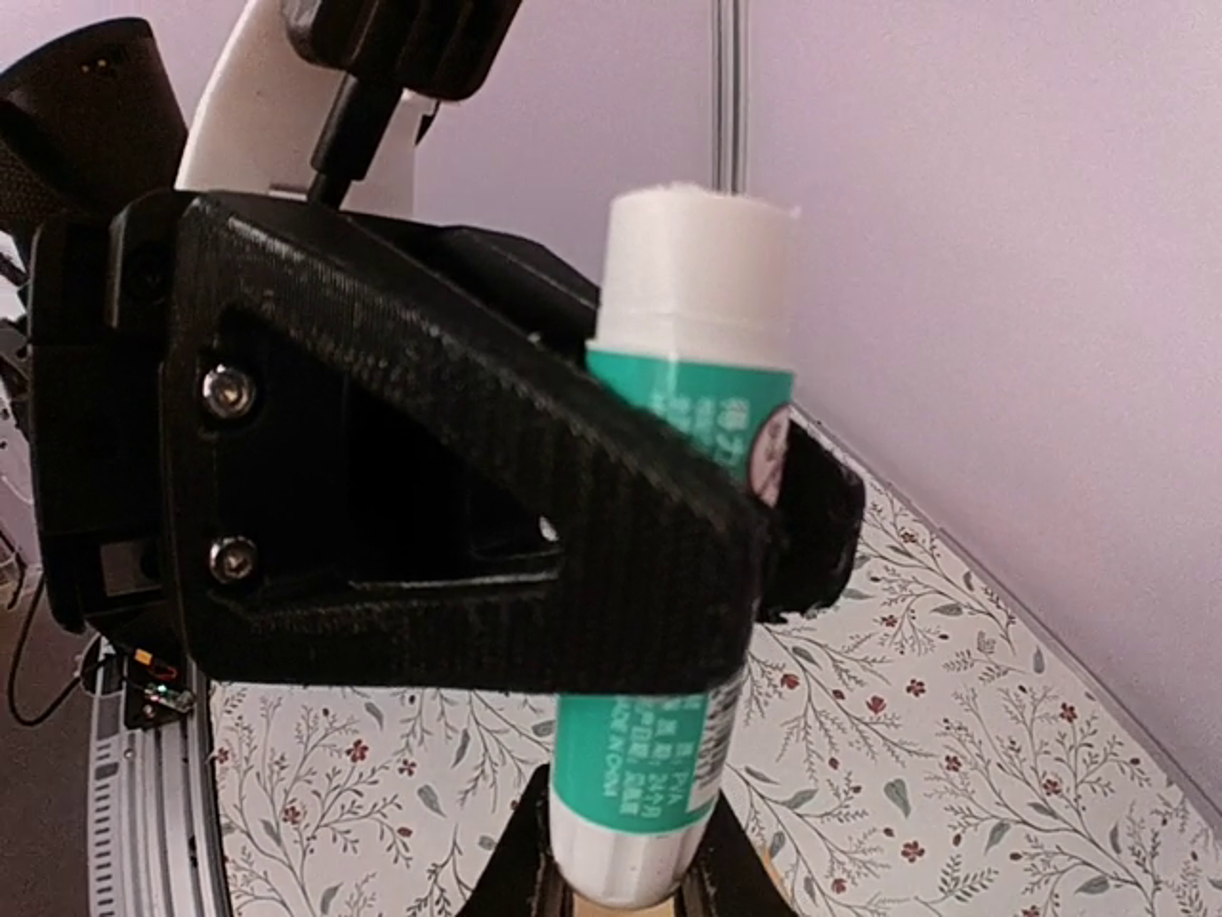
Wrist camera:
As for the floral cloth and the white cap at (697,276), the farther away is the floral cloth.
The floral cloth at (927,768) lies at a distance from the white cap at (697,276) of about fifty centimetres.
